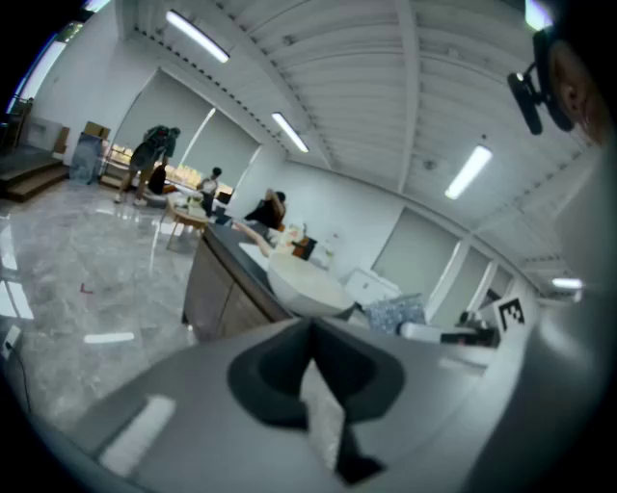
Am I right that the pan at <304, 285> is closer to the camera than the spot at <373, 223>, or not? (Y/N)
=> Y
How far is the spot at <417, 325> from me, looking through this camera? Tell me briefly.
=> Relative to the camera, the spot at <417, 325> sits at a depth of 0.14 metres.
Compute the norm of the vector from the spot at <373, 223> to the pan at <304, 285>. Tell me briefly.
=> As the crow flies, the spot at <373, 223> to the pan at <304, 285> is 3.05 metres.
Could you estimate how much farther the spot at <285, 189> is from the camera than the spot at <334, 128>? Tell me briefly.
=> The spot at <285, 189> sits deeper in the scene than the spot at <334, 128>, by 1.88 metres.
Depth ordering question: the spot at <245, 207> in front of the spot at <358, 122> relative to the camera? (Y/N)
=> N
What's the distance between the spot at <334, 128> and the spot at <245, 207>? Tell me briefly.
=> Measured in 3D, the distance from the spot at <334, 128> to the spot at <245, 207> is 3.23 metres.
